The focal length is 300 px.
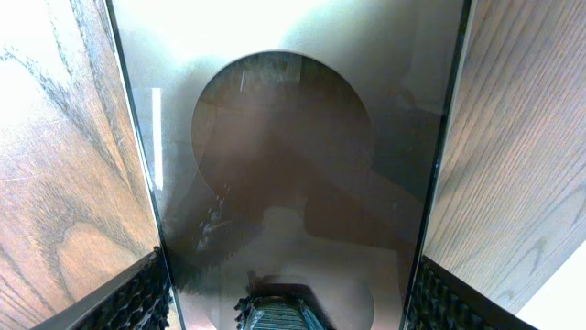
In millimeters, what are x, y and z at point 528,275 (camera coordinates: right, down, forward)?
(367, 173, 462)

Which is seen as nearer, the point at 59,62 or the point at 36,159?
the point at 59,62

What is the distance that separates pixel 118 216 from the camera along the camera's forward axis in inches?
7.16

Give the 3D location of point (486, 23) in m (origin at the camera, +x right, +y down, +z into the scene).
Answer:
(0.109, -0.081, 0.167)

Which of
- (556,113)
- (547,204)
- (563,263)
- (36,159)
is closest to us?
(36,159)

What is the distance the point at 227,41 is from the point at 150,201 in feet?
0.359

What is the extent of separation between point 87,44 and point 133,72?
0.020 metres

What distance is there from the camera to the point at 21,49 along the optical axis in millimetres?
119

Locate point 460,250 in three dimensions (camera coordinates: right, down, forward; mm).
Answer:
(189, 98, 339)

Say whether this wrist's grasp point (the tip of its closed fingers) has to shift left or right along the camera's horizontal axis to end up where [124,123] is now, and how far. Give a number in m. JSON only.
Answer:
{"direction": "left", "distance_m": 0.085}

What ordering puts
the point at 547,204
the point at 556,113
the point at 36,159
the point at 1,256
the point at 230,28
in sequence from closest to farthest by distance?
the point at 230,28 < the point at 36,159 < the point at 1,256 < the point at 556,113 < the point at 547,204

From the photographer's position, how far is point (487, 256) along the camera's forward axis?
371 mm

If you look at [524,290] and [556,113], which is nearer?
[556,113]

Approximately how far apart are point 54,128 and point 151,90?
0.057m

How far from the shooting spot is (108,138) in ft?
0.494

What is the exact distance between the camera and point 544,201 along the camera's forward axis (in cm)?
32.3

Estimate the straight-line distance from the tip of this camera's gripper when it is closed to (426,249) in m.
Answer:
0.266

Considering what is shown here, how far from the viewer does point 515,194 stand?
0.295 m

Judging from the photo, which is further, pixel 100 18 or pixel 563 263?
pixel 563 263

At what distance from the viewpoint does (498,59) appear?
0.185 meters

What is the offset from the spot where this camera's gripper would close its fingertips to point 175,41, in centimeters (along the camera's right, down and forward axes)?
(-4.8, -8.4, 2.5)

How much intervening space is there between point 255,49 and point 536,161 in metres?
0.283

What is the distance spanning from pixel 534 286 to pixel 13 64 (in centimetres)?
70.4

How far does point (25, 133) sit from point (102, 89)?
43mm

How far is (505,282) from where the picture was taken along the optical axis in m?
0.453

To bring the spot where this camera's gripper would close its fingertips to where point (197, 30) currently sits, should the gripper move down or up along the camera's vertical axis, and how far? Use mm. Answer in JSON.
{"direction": "up", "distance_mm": 88}

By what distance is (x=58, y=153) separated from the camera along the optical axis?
148 millimetres
